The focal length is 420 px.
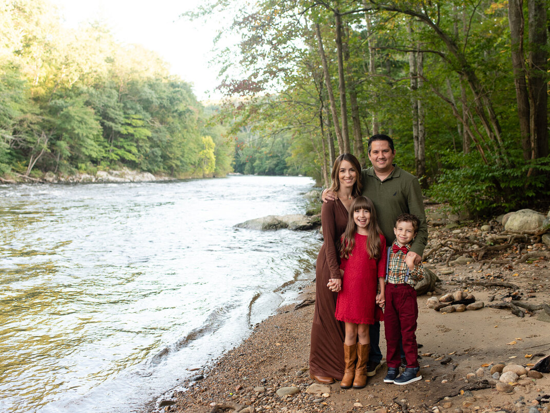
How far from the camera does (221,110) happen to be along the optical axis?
17443 mm

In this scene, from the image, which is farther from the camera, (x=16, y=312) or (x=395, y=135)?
(x=395, y=135)

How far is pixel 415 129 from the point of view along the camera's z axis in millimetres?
16239

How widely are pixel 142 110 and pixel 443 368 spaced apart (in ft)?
182

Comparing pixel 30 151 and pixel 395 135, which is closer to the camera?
pixel 395 135

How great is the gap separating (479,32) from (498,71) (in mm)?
3023

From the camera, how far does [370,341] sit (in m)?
3.63

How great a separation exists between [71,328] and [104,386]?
197 cm

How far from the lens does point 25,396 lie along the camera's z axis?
162 inches

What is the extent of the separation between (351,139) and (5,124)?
2796 centimetres

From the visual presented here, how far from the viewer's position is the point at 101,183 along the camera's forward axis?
41455mm

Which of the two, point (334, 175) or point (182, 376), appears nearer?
point (334, 175)

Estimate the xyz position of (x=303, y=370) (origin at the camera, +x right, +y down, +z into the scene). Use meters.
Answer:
(0.27, 1.57, 4.02)

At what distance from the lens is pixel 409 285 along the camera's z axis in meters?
3.28

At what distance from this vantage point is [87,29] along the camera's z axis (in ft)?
165

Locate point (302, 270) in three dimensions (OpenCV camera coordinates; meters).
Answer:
(0.62, 1.48, 9.66)

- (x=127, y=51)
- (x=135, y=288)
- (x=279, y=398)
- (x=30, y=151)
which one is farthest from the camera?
(x=127, y=51)

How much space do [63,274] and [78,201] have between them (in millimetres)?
16226

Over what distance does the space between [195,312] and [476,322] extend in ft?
13.4

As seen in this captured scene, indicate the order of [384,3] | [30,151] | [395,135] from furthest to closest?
1. [30,151]
2. [395,135]
3. [384,3]

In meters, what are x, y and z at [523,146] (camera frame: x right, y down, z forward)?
(5.32, -1.28, 9.10)

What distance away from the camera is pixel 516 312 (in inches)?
173

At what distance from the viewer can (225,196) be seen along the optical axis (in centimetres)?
3225
